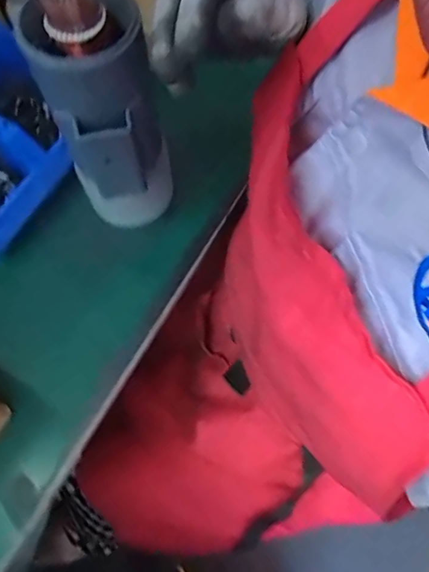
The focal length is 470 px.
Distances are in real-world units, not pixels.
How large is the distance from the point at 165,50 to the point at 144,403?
421 millimetres

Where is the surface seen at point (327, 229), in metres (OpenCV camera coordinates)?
(0.061, -0.031, 0.250)

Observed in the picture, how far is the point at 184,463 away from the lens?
53.3 cm

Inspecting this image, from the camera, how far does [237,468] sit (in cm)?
47.9

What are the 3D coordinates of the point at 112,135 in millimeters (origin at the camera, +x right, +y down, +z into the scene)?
(-72, -106, 325)

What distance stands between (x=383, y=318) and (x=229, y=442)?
0.953 ft

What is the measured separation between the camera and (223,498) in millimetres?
526

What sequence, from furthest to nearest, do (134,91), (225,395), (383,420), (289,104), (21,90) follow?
(21,90) → (225,395) → (134,91) → (289,104) → (383,420)

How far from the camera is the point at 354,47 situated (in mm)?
246

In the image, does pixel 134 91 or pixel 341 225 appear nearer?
pixel 341 225

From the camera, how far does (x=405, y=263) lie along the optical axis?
0.20 metres

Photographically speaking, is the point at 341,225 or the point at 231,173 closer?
the point at 341,225

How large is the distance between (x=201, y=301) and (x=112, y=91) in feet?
0.82

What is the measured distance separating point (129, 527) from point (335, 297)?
0.55 metres

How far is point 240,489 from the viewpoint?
0.50 meters

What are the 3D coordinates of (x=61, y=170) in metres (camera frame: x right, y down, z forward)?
(-0.152, -0.115, 0.463)

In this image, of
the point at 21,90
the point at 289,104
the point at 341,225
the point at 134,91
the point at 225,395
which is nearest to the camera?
the point at 341,225

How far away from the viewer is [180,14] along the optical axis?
241 millimetres

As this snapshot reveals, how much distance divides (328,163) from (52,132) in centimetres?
35.8

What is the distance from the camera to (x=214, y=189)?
538mm

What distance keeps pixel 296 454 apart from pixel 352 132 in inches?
11.83

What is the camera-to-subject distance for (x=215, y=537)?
1.798ft
